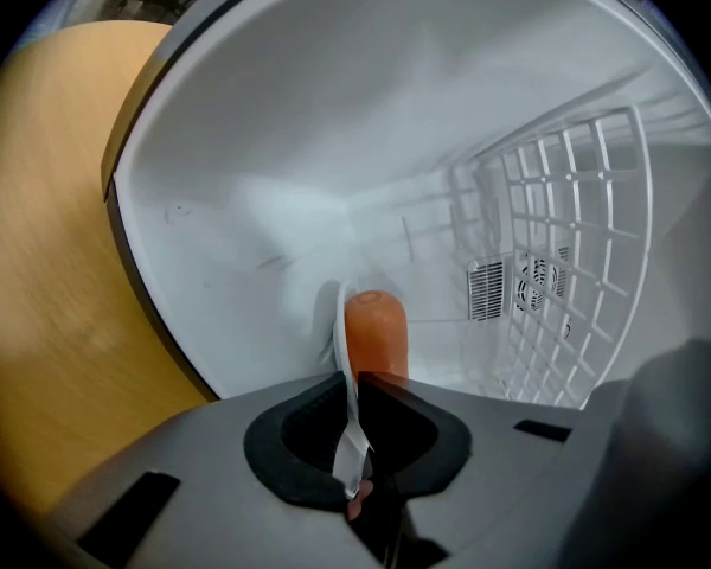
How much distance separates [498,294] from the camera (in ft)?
0.724

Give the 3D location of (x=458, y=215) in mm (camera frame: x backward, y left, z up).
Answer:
(-193, -125, 84)

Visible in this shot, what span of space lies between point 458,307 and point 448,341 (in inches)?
2.52

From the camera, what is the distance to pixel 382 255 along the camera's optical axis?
0.750 feet

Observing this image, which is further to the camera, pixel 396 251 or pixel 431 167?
pixel 396 251

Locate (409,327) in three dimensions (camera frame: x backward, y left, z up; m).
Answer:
(-0.263, -0.082, -0.066)

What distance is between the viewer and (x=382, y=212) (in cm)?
20.8

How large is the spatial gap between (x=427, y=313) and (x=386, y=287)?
7.3 centimetres

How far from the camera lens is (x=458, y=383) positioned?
0.285 m

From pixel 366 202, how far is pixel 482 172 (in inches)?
5.78

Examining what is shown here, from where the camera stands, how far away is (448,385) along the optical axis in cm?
29.1

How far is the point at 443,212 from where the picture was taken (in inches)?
7.70

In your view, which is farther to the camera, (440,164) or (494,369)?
(494,369)

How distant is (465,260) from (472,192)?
0.085 meters

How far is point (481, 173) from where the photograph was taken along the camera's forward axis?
167mm

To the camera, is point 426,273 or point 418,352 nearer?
point 426,273

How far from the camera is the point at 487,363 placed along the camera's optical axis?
264 millimetres

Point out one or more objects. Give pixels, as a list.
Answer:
- white plate [341, 331]
- white wire rack [564, 244]
